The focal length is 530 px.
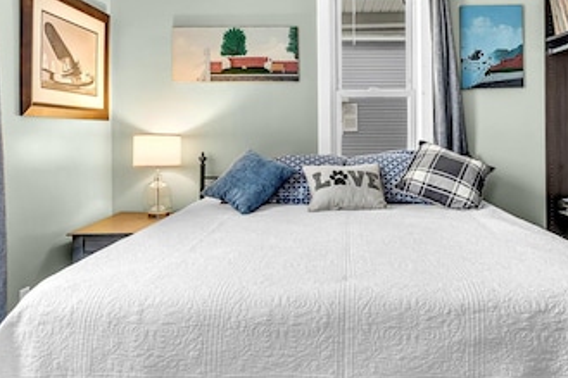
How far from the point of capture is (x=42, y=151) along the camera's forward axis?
3049mm

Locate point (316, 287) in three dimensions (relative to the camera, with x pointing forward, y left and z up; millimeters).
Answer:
(1493, -98, -270)

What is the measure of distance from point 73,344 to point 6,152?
5.15ft

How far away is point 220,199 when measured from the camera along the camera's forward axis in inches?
121

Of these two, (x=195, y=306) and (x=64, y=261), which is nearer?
(x=195, y=306)

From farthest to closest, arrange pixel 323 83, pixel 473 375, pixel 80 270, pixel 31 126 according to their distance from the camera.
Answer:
1. pixel 323 83
2. pixel 31 126
3. pixel 80 270
4. pixel 473 375

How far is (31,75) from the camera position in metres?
2.89

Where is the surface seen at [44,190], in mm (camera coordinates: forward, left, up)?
(3079, 1253, 5)

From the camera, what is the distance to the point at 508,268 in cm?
155

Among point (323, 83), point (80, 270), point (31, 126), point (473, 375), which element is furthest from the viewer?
point (323, 83)

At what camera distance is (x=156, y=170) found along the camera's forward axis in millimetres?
3875

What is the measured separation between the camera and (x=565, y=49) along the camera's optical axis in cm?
319

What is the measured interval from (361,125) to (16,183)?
210cm

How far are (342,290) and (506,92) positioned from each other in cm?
262

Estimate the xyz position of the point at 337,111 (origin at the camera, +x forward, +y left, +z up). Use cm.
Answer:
(370, -39, 55)

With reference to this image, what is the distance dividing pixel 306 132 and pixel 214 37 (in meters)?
0.91

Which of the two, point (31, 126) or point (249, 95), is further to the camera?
point (249, 95)

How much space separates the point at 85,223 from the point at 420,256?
244cm

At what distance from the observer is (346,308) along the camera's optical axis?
1.41 m

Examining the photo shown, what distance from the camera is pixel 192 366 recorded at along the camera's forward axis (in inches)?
57.1

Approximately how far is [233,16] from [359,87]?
1004 millimetres

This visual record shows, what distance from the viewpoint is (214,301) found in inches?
58.1
